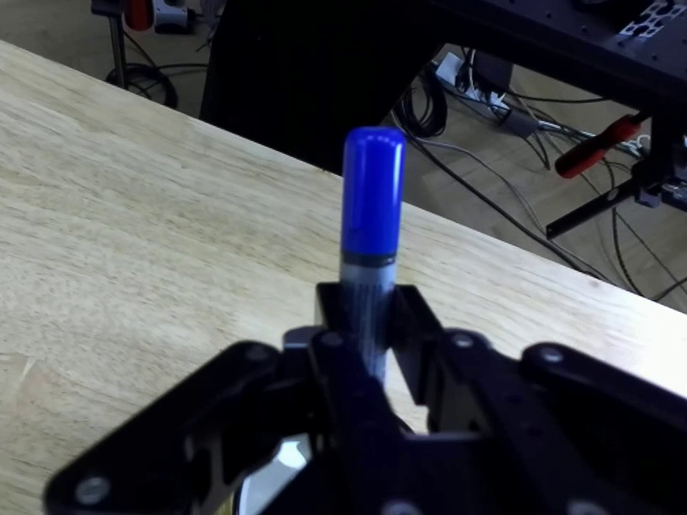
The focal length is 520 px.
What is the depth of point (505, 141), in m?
1.412
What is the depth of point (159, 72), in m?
1.194
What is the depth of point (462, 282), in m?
0.381
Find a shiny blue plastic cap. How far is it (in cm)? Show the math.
Position in the image: (376, 144)
Endpoints: (369, 254), (375, 127)
Size in the image = √((375 - 369)² + (254 - 127)²) = 127 px
Actual size ≈ 3.8 cm
Distance from the camera = focal length · actual size / size in the image = 520 · 3.8 / 127 = 15.6 cm
